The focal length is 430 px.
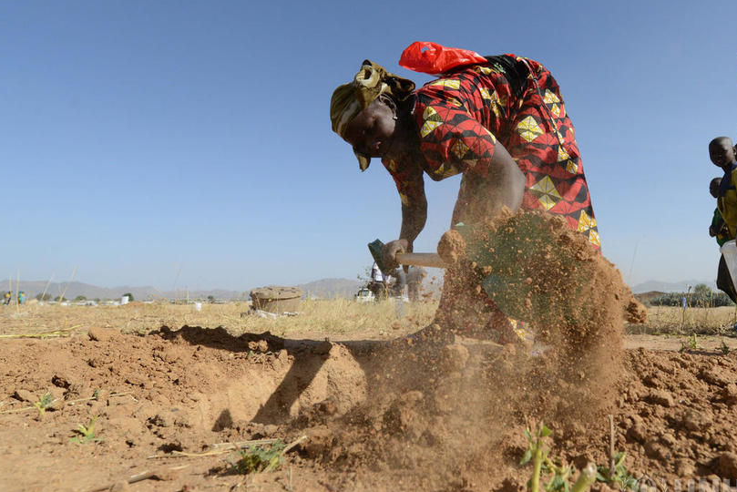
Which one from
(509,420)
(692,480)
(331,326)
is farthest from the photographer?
(331,326)

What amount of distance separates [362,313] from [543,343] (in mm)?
3900

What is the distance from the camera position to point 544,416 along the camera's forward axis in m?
1.22

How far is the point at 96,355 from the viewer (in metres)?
2.16

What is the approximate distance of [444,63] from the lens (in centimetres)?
215

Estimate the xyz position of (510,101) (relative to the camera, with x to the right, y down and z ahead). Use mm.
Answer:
(716, -728, 2148)

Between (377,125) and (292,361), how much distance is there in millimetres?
1388

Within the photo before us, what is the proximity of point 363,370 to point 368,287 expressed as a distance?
7870mm

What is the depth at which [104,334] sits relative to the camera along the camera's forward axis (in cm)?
240

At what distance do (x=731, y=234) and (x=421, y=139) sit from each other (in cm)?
372

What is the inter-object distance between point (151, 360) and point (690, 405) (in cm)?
227

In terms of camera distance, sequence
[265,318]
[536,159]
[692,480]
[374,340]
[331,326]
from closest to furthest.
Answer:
[692,480] < [536,159] < [374,340] < [331,326] < [265,318]

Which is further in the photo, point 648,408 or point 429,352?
point 429,352

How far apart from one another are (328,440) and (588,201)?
168 centimetres

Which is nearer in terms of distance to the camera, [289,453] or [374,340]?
[289,453]

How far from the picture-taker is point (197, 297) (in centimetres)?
781

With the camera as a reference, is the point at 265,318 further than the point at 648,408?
Yes

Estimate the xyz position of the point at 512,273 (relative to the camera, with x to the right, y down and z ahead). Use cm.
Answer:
(52, 10, 154)

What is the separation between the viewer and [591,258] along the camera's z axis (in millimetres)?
1358

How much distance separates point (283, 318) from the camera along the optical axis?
4991 mm

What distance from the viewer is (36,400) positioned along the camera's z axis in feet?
5.79

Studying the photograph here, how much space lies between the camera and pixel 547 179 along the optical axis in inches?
81.3

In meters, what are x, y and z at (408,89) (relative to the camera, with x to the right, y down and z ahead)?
(0.21, -0.81, 2.23)
